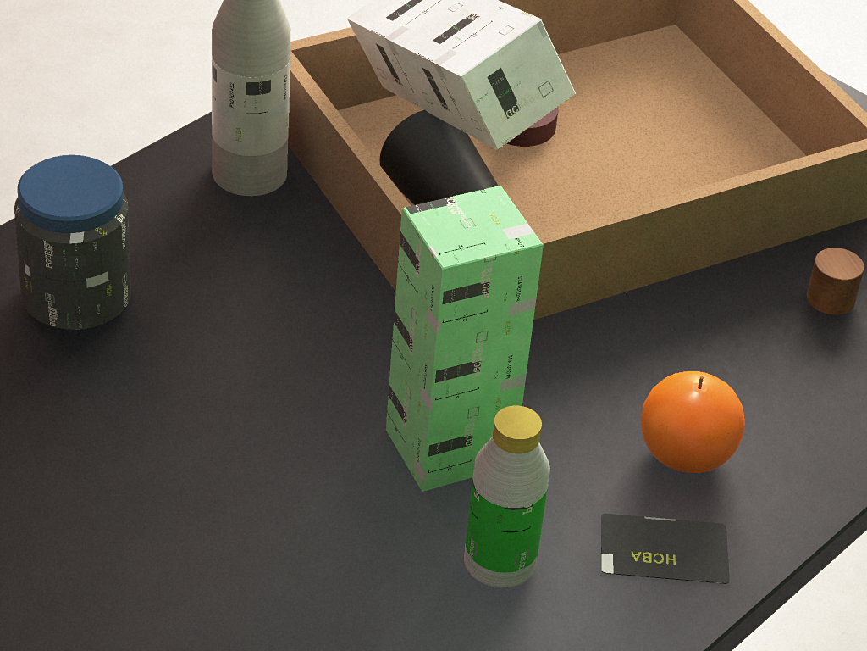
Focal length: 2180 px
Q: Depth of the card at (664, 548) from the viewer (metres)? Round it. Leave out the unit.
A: 1.5
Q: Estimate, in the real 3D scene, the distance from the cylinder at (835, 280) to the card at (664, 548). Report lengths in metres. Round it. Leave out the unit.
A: 0.3
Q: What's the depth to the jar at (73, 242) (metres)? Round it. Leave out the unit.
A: 1.5
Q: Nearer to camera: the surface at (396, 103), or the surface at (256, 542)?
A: surface at (256, 542)
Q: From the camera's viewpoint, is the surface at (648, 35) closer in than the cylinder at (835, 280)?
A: No
